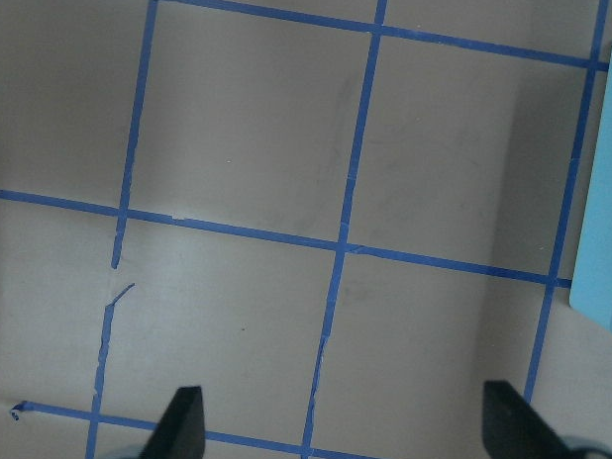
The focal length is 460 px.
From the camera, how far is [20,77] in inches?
19.77

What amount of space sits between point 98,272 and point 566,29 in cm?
58.3

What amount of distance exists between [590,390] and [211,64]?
0.565m

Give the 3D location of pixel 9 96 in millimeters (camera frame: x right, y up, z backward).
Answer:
(-328, 147, -504)

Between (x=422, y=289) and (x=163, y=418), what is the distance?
428 millimetres

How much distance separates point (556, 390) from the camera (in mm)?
523

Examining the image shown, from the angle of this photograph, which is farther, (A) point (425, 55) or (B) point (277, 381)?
(B) point (277, 381)

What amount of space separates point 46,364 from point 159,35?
39.5 cm

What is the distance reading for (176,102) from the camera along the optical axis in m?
0.503

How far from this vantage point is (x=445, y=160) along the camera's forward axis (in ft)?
1.652

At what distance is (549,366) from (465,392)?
9.9 cm

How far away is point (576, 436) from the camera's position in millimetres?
527

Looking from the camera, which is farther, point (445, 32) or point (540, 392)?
point (540, 392)

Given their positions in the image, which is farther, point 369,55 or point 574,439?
point 574,439

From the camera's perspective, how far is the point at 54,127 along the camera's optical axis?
0.507 m

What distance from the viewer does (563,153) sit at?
50.1 cm

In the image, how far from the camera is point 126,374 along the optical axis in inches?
20.86

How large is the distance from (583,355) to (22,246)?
0.649 m

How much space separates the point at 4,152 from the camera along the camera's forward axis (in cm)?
51.0

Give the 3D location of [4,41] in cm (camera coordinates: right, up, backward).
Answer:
(-33.1, 20.7, -49.9)

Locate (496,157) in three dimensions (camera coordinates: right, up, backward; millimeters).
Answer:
(210, 79, -502)
